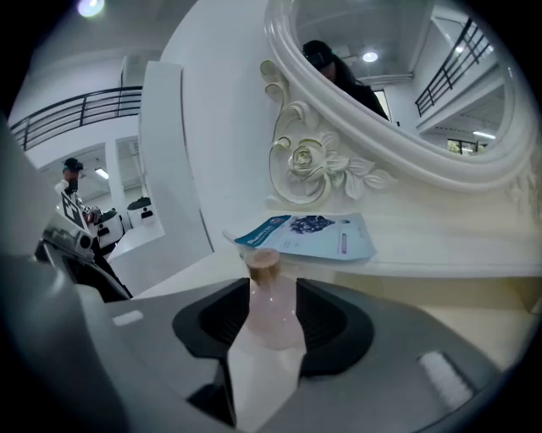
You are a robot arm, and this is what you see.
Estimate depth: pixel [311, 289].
0.079 meters
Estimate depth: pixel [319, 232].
0.144 meters
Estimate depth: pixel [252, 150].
0.332 meters
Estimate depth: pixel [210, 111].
0.394 meters
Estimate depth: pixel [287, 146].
0.217 meters
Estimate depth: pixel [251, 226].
0.216 meters
